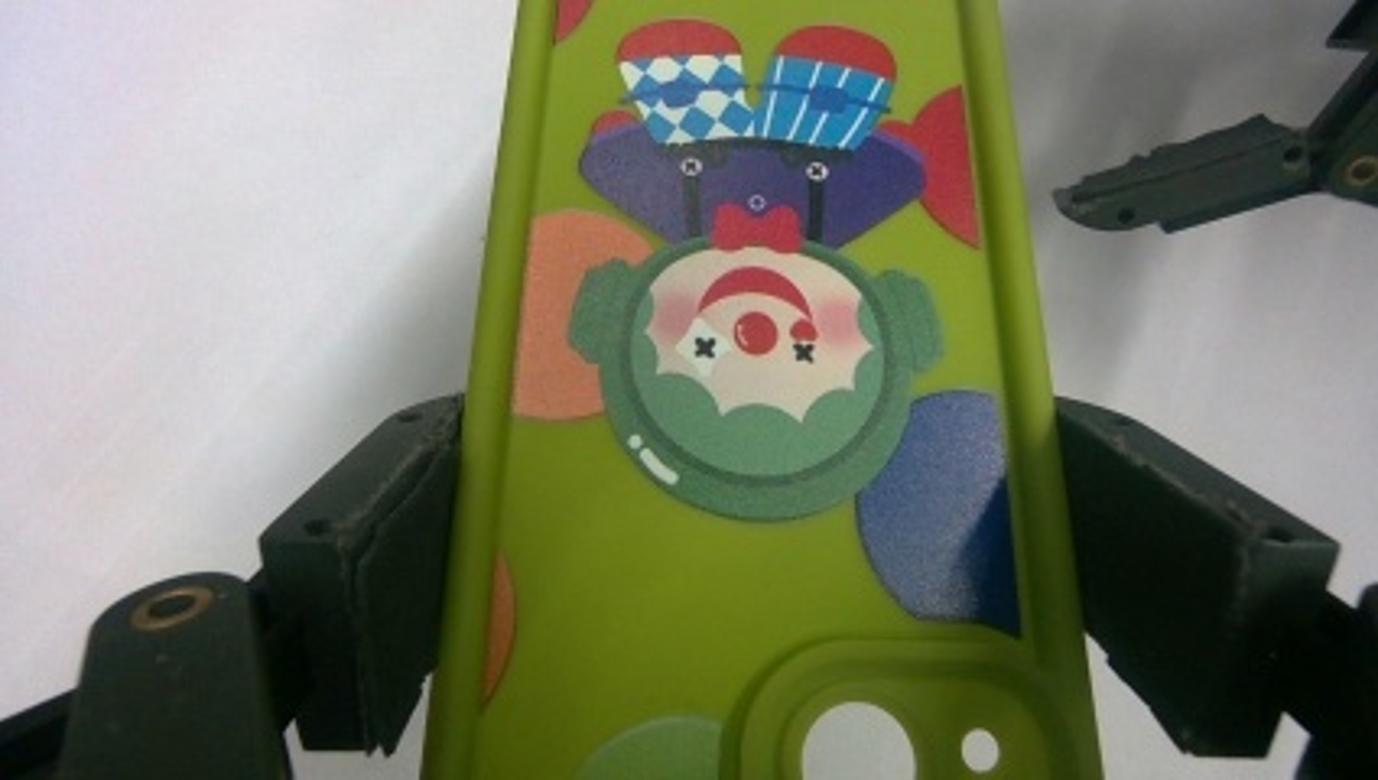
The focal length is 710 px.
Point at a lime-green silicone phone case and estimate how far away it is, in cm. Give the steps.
Pixel: (762, 560)
Opposite edges: (469, 390), (1048, 390)
Size in the image = 1048 - 469 = 579 px
True size ~ 6.8 cm
Distance = focal length * true size / size in the image = 710 * 6.8 / 579 = 8.3 cm
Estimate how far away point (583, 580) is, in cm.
7.6
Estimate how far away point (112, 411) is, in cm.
17.1
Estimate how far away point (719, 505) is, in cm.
7.9
